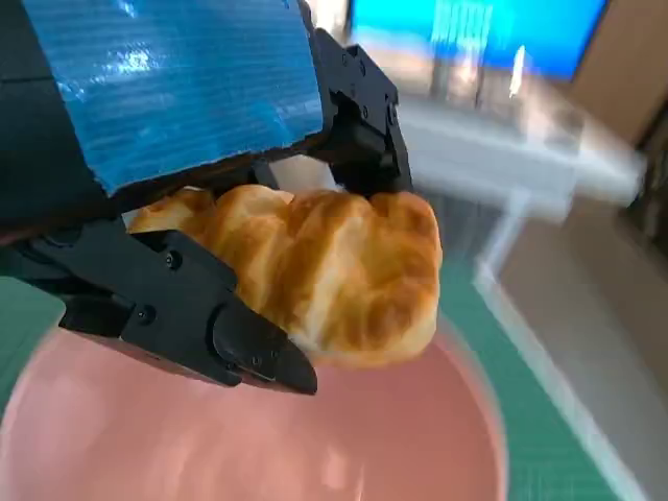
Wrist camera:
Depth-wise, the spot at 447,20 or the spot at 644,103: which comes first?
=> spot at 447,20
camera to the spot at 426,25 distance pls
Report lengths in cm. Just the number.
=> 92.7
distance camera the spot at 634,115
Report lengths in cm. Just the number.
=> 283.6
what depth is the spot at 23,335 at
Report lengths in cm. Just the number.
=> 28.1
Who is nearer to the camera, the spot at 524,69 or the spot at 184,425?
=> spot at 184,425
